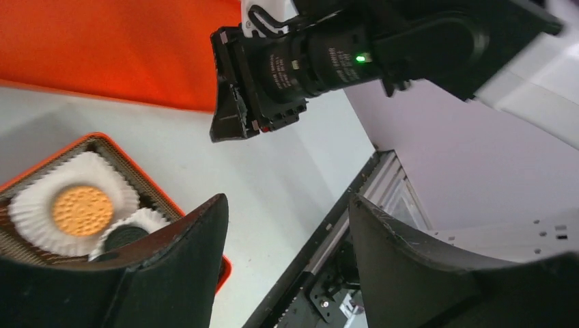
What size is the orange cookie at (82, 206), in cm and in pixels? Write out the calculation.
True size ≈ 4.7 cm
Edge pixels: (82, 186), (82, 236)
Size in pixels = 236 − 186 = 50 px
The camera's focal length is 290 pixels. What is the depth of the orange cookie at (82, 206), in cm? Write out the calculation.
Depth = focal length × true size / size in pixels = 290 × 4.7 / 50 = 27.3 cm
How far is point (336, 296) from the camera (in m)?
0.481
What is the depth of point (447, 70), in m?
0.169
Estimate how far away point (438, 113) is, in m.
0.595
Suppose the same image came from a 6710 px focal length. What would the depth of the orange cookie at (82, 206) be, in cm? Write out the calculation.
Depth = focal length × true size / size in pixels = 6710 × 4.7 / 50 = 630.7 cm
